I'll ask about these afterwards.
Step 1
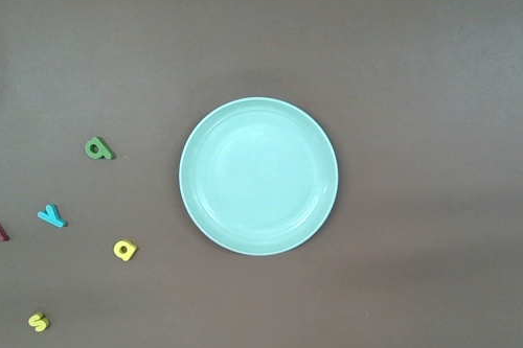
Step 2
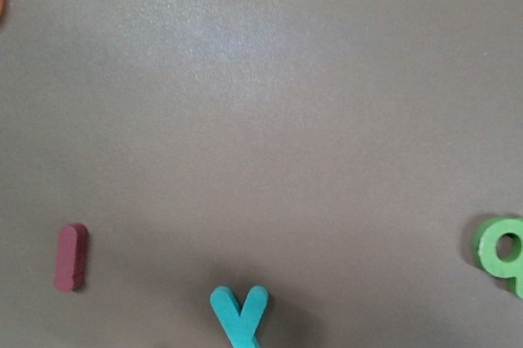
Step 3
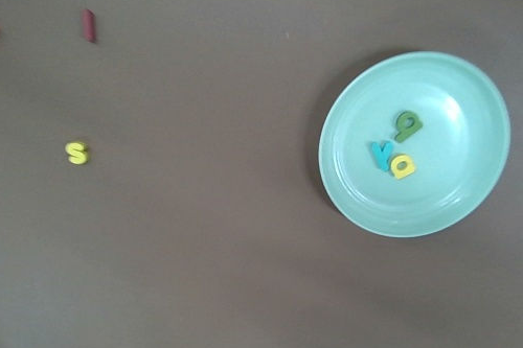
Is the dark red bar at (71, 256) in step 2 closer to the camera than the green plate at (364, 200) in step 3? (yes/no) yes
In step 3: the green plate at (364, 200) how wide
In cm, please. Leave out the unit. 19.7
